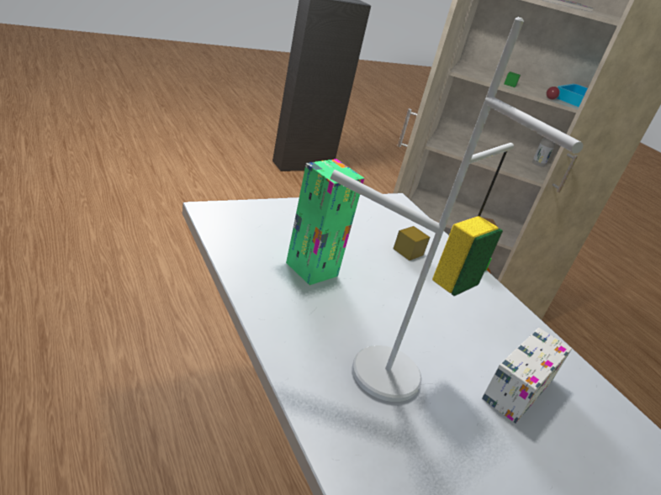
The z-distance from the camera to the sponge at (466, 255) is 680 millimetres.
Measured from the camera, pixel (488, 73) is 1952 millimetres away.
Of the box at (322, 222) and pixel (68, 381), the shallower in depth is the box at (322, 222).
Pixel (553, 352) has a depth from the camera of 811 millimetres.
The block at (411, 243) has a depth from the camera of 1072 millimetres.
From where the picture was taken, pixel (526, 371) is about 761 millimetres away.
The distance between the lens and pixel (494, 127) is 2133 millimetres.
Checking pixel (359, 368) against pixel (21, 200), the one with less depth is pixel (359, 368).
